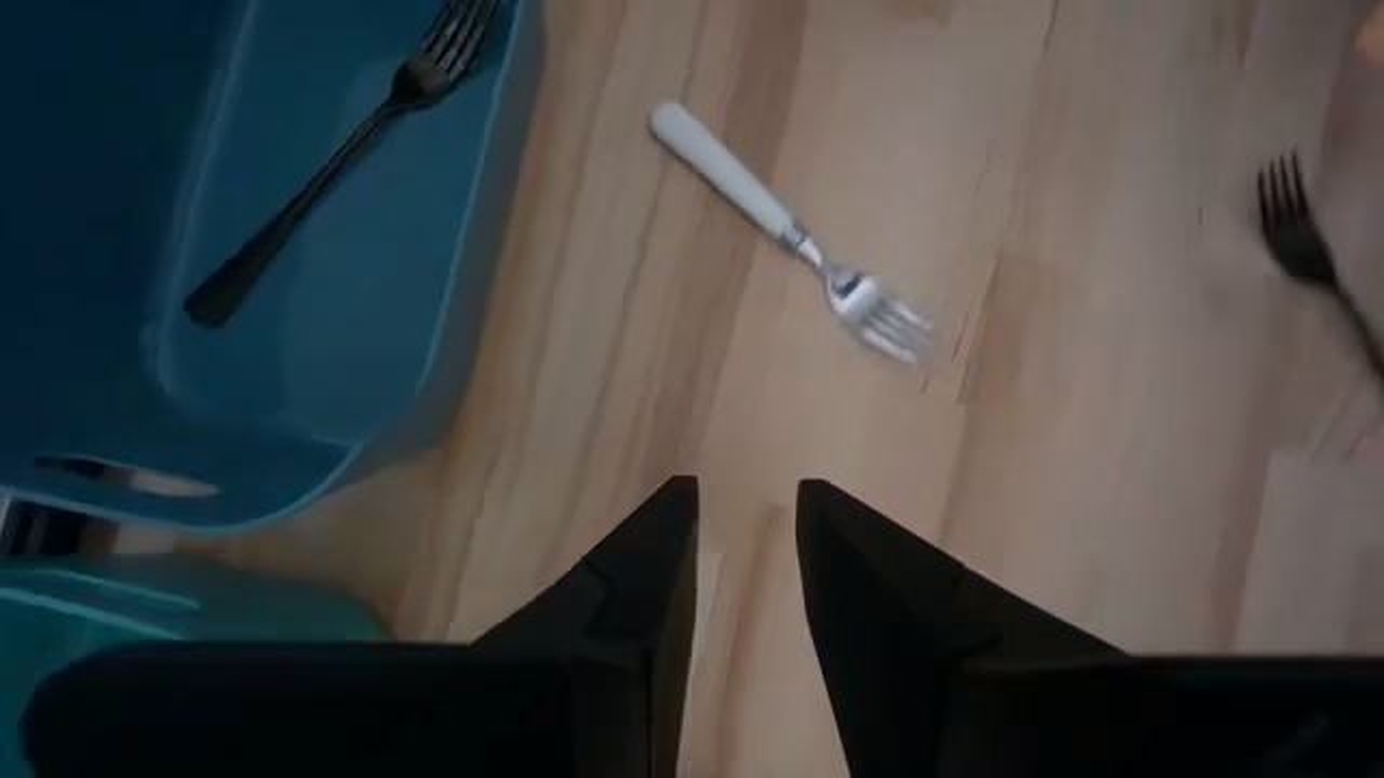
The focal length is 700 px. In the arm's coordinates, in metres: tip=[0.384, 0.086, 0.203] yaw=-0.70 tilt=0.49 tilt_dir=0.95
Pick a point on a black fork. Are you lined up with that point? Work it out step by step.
Black fork: pixel (271, 236)
Spot straight below the gripper: (741, 503)
Gap right in the picture: about -0.218 m
Gap up in the picture: about 0.125 m
Picture right, in the arm's axes = (cos(yaw), sin(yaw)) = (cos(-0.70), sin(-0.70)) = (0.765, -0.644)
Picture up, in the arm's axes = (-sin(yaw), cos(yaw)) = (0.644, 0.765)
Move = gap right * picture right + gap up * picture up = -0.218 * (0.765, -0.644) + 0.125 * (0.644, 0.765) = (-0.086, 0.236) m
New position = tip + move = (0.384, 0.086) + (-0.086, 0.236) = (0.298, 0.322) m
Distance to move = sqrt((-0.086)^2 + 0.236^2) = 0.251 m
Lined up (within 0.02 m)? 0.251 >= 0.02, so no
